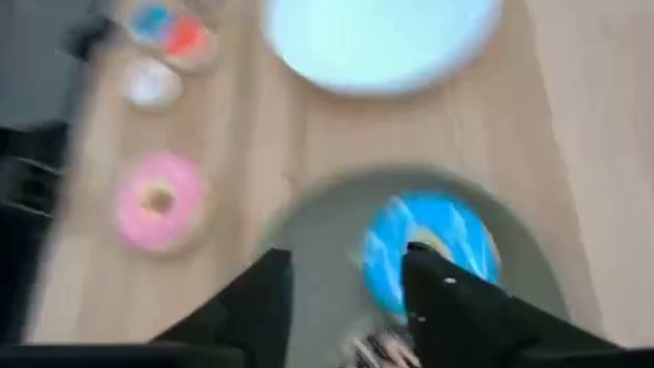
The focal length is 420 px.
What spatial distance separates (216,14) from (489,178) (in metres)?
0.299

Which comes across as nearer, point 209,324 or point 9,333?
point 209,324

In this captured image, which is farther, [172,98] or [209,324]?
[172,98]

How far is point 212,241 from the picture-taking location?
1.058ft

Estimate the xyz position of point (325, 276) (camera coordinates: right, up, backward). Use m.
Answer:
(-0.001, -0.063, -0.287)

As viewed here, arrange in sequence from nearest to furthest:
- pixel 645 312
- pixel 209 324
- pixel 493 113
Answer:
pixel 209 324 < pixel 645 312 < pixel 493 113

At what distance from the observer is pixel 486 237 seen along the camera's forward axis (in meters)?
0.256

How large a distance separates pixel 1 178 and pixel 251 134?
8.06 inches

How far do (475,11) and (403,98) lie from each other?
0.287 ft

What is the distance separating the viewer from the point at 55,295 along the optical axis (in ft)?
1.095

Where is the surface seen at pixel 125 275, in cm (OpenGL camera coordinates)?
(-16.1, -7.3, -32.7)

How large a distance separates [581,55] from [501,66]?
5.6 centimetres

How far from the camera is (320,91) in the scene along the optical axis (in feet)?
1.165

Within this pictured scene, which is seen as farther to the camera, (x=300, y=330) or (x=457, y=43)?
(x=457, y=43)

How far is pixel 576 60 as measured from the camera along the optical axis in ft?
1.045

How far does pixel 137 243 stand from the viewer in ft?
1.006

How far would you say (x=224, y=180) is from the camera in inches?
13.44

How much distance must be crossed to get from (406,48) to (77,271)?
0.327 metres

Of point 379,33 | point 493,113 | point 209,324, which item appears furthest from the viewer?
point 379,33

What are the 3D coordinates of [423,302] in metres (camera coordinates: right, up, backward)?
(0.019, -0.024, -0.085)

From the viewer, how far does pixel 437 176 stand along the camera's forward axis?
30.5cm

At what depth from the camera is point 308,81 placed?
0.361 metres

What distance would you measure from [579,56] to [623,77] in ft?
0.106
